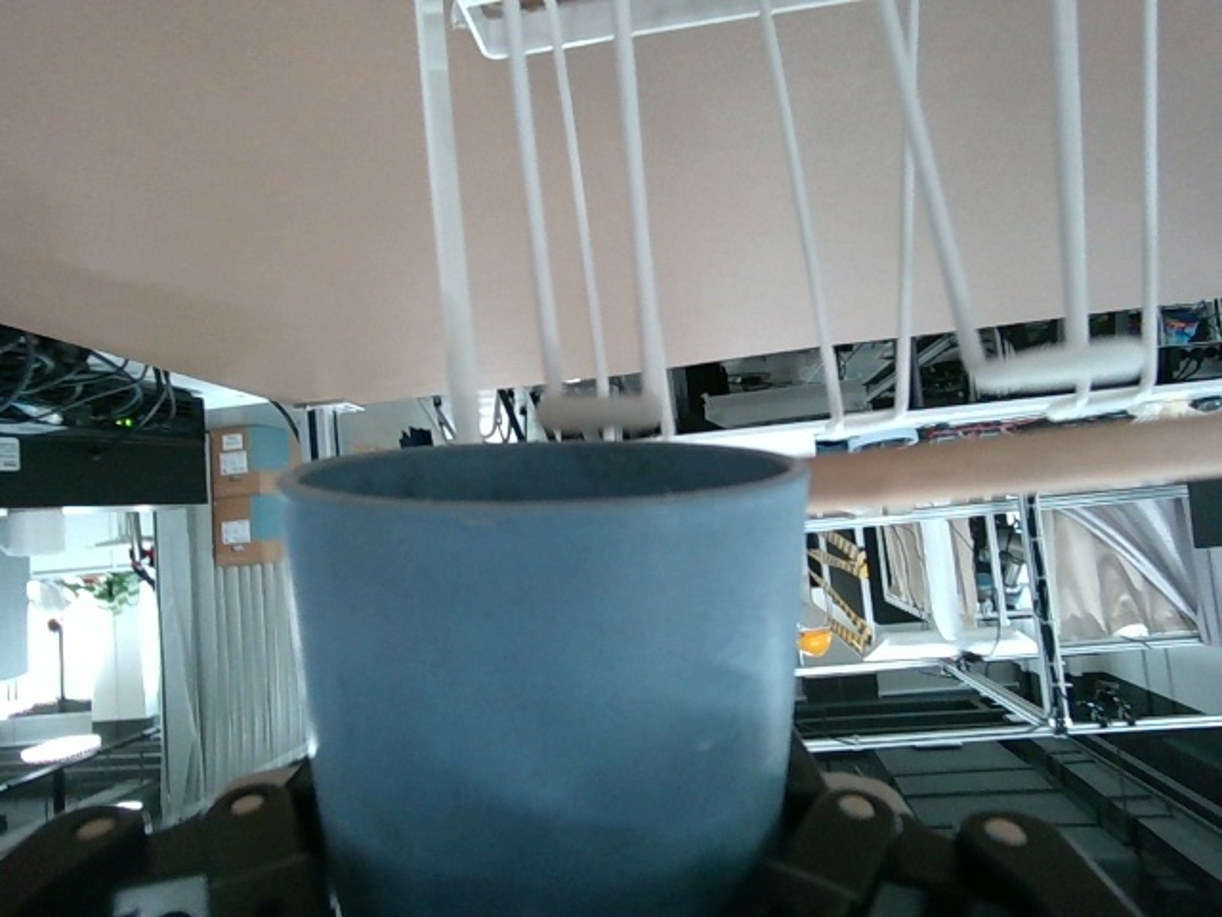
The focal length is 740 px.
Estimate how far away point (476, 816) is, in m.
0.084
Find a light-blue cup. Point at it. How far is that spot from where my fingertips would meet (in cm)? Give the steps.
Where the fingertips would meet: pixel (570, 746), depth ≈ 16.4 cm
Light-blue cup: pixel (548, 625), depth ≈ 8.0 cm
Ahead = object depth − fingertip depth = 8.0 − 16.4 = -8.4 cm
Right of the fingertips ≈ 0.3 cm
Down from the fingertips ≈ -4.5 cm
Distance = √(ahead² + right² + down²) = √((-8.4)² + 0.3² + (-4.5)²) = 9.5 cm
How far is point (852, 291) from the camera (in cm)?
61.4
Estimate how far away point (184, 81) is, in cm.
27.1
